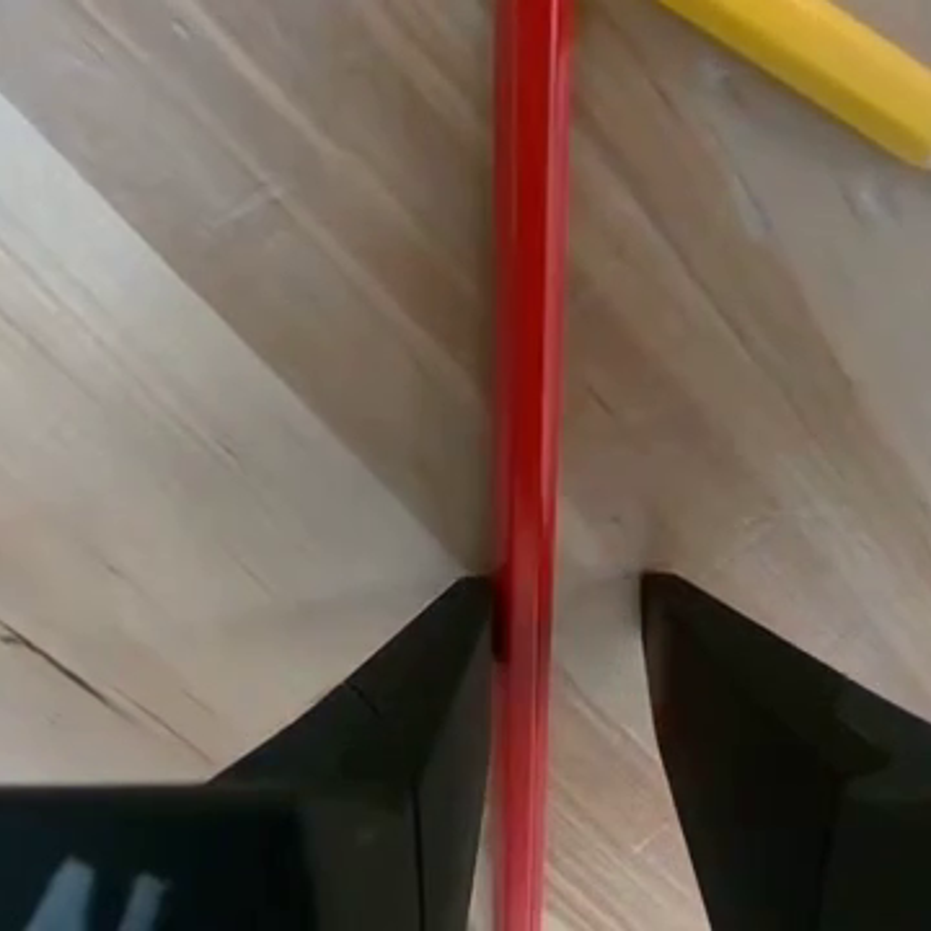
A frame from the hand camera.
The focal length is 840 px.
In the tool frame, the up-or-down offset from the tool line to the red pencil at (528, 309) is 4 centimeters up.
